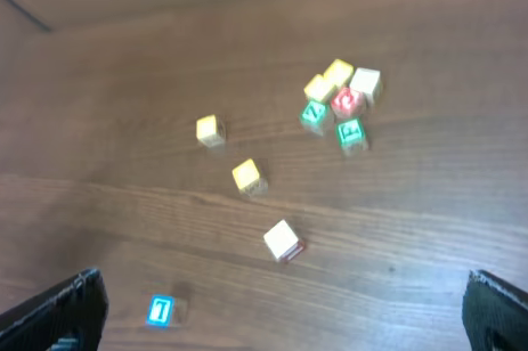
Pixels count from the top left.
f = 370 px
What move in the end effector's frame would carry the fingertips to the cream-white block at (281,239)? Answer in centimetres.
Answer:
left 0.4, down 18.2, forward 25.6
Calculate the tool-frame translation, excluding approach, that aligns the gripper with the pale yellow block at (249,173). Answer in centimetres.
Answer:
left 4.4, down 14.2
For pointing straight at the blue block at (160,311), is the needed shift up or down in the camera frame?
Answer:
down
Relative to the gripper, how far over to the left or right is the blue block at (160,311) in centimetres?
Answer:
left 14.1
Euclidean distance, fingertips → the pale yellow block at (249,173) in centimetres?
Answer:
36.5
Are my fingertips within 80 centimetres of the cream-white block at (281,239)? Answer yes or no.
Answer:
yes
